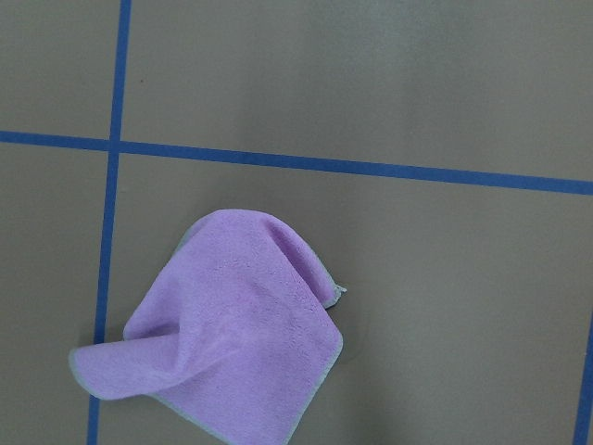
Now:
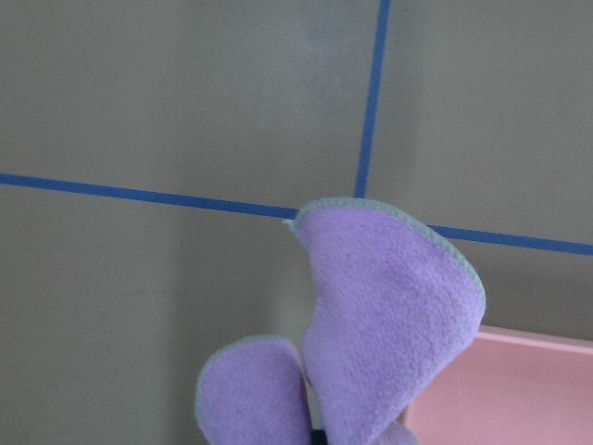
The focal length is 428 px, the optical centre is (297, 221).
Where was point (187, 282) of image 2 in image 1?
[394, 269]
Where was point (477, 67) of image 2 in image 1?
out of view
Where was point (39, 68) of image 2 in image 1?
[202, 14]
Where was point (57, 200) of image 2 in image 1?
[234, 174]
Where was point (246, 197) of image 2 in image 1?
[466, 163]
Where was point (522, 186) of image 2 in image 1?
out of view
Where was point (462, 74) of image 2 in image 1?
out of view
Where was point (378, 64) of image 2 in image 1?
out of view
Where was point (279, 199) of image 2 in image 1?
[511, 165]
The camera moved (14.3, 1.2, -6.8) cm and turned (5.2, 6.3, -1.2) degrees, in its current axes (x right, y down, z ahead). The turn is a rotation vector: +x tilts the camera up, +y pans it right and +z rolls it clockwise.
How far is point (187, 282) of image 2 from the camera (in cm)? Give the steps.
In image 1: (394, 269)
Lens distortion: small
Corrected for the turn = (394, 269) rotated by (-5.2, -6.3, 1.2) degrees = (345, 309)
Parallax in x = 345 - 187 = 158 px
Pixels from centre = 345 - 297 = 48 px
Depth = (focal length · move right - pixels from centre · move ahead) / parallax = (428 · 14.3 - 48 · (-6.8)) / 158 = (6120.4 - (-326.4)) / 158 = 6446.8 / 158 = 40.8 cm
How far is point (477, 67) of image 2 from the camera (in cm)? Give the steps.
In image 1: out of view, so can't triangulate
Depth ≈ 40.8 cm
